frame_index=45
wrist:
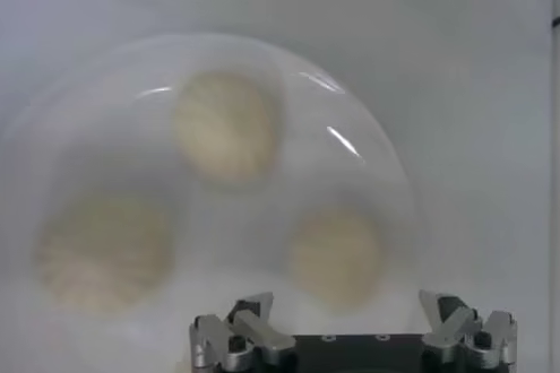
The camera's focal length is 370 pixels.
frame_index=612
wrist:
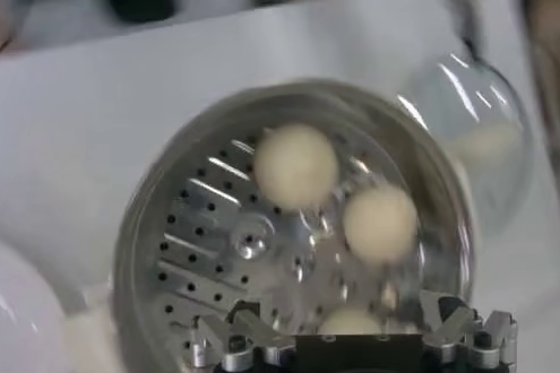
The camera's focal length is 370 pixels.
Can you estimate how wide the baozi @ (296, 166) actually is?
73 mm.
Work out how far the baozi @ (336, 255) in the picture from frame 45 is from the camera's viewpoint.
314 mm.
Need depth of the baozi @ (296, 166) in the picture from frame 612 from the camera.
305 mm.
